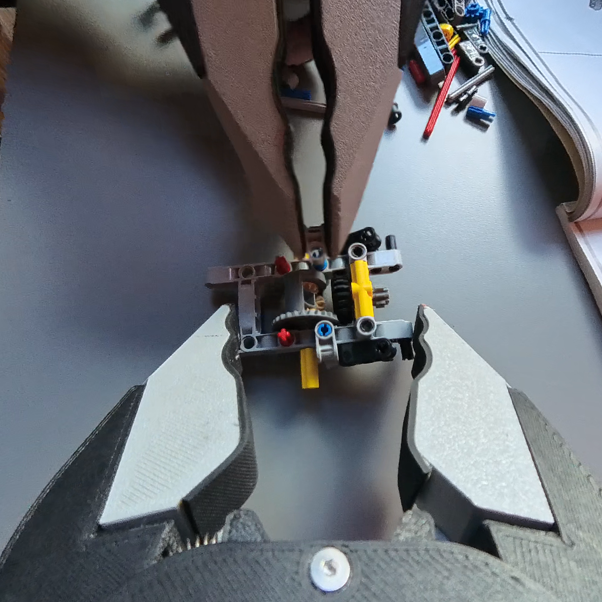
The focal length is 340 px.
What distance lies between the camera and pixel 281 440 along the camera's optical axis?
0.453ft

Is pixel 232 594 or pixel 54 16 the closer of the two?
pixel 232 594

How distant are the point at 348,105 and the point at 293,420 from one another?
0.390ft

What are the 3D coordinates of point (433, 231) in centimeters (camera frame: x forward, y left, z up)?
(17.6, -7.0, 3.5)

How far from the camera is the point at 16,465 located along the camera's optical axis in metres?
0.136

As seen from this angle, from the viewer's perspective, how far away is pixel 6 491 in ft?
0.435

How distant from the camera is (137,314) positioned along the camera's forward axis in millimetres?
159

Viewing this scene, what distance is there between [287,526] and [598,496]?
0.353 ft

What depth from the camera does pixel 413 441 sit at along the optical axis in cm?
7.0

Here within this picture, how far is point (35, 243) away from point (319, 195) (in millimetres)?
137

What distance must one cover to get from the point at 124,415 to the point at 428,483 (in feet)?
0.234

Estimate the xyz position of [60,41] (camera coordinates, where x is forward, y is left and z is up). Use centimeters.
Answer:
(21.9, 13.3, 14.2)

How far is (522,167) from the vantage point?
0.191 meters

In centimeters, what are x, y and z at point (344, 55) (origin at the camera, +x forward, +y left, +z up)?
(11.2, -1.4, 7.5)

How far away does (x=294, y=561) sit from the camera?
0.047 m

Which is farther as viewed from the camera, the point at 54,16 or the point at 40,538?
the point at 54,16

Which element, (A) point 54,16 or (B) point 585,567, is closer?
(B) point 585,567

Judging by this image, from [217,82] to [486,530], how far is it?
0.137 meters

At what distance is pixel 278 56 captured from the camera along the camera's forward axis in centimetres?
11.3

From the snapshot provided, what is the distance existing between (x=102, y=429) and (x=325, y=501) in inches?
3.62

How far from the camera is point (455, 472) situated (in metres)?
0.062
